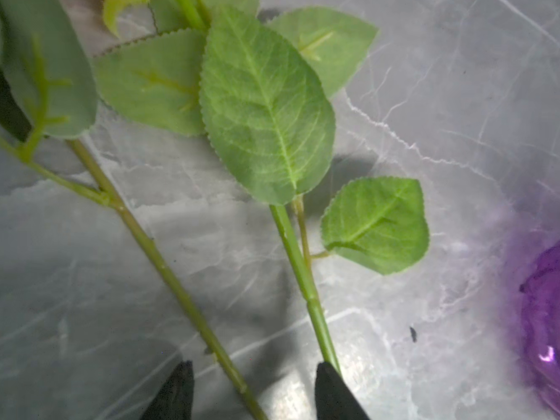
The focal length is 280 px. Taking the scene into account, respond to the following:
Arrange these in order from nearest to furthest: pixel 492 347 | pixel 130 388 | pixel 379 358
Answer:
pixel 130 388 < pixel 379 358 < pixel 492 347

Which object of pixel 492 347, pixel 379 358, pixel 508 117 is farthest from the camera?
pixel 508 117

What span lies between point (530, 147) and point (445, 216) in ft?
0.263

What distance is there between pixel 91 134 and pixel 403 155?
0.134m

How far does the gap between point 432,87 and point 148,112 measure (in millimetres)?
141

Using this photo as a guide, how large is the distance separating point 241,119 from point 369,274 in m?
0.083

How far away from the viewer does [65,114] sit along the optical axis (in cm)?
7.3

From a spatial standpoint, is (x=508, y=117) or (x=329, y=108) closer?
(x=329, y=108)

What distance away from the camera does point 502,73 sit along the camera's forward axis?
17.9 cm

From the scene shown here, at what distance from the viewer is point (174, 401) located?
0.230ft

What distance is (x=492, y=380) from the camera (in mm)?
145

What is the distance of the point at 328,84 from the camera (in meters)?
0.109

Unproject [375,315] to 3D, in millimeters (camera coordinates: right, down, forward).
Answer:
(41, 43, 126)

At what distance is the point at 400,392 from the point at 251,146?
0.385 feet

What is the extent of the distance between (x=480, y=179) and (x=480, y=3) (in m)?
0.100

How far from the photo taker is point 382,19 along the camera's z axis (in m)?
0.150

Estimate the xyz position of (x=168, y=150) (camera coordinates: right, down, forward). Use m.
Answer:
(-0.042, -0.020, 0.102)

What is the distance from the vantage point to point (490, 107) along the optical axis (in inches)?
6.73

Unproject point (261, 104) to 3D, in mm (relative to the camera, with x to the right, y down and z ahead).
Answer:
(-6, -31, 89)

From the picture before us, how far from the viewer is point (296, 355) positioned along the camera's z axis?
110mm

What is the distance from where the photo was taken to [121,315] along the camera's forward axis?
90 mm

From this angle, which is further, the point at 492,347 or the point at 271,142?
the point at 492,347

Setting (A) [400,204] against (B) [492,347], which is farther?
(B) [492,347]
